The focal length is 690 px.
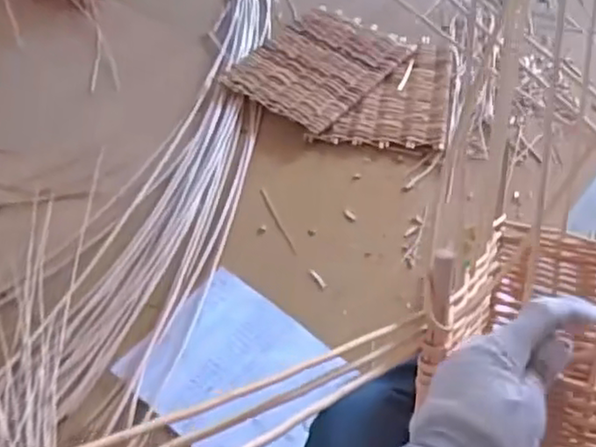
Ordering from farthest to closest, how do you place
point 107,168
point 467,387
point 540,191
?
point 107,168 > point 540,191 > point 467,387

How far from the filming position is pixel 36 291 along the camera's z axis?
1108 mm

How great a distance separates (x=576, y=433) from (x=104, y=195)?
94.1 centimetres

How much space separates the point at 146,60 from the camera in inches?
56.12

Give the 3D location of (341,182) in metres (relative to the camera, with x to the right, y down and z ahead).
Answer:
(0.076, -0.071, 1.179)

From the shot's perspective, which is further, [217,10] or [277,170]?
[217,10]

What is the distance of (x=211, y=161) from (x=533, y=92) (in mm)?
596

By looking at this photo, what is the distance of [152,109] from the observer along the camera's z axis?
4.417ft

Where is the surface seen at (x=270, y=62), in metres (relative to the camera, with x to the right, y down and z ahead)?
(-0.048, -0.306, 1.318)

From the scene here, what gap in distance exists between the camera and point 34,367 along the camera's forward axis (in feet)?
3.330

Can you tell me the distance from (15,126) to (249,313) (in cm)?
60.0

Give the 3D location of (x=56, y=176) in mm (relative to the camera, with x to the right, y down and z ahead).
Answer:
(-411, -83, 1252)

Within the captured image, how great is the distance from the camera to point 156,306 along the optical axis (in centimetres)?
109.4

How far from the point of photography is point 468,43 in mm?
1281

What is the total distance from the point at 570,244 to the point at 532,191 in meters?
0.482

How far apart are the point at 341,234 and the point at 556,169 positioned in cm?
39.4

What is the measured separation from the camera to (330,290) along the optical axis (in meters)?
1.073

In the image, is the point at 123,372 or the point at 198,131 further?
the point at 198,131

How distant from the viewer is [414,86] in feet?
4.143

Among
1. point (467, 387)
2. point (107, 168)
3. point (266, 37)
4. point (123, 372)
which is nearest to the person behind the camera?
point (467, 387)

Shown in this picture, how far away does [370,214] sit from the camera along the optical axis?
3.707 ft

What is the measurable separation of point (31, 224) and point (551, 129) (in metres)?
0.893

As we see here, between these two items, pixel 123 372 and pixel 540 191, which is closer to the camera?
pixel 123 372
